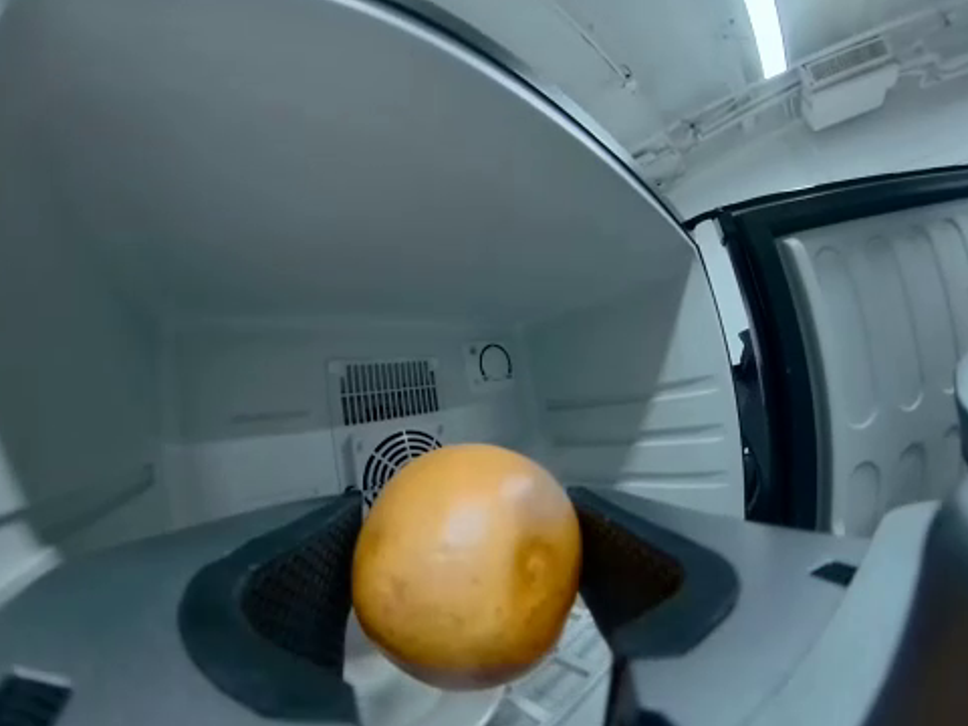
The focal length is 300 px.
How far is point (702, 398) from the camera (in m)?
0.218
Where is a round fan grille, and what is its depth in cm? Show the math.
Pixel: (400, 446)
Edge pixels: (363, 482), (424, 432)
Size in the image = √((424 − 363)² + (482 − 432)²) = 79 px
Real size ≈ 6.4 cm
Depth = focal length × real size / size in the image = 300 × 6.4 / 79 = 24.3 cm
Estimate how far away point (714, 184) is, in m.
2.265
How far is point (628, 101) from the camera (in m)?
1.777
